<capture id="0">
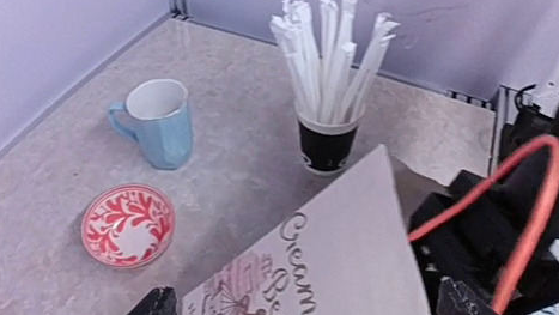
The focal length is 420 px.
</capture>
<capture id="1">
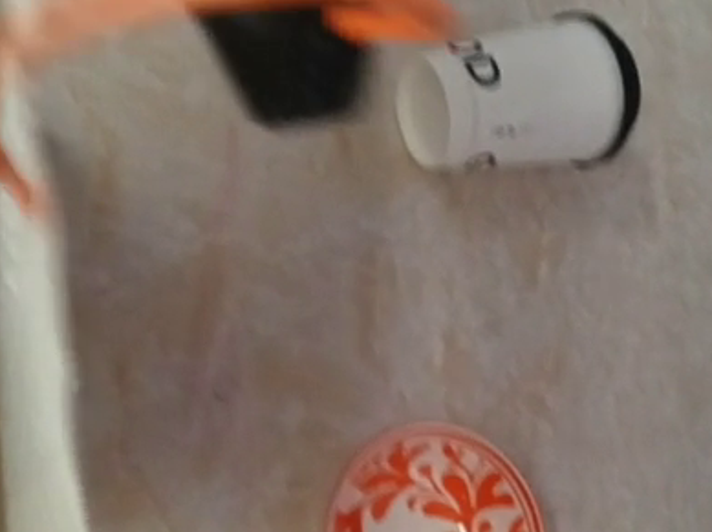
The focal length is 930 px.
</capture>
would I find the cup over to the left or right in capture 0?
Left.
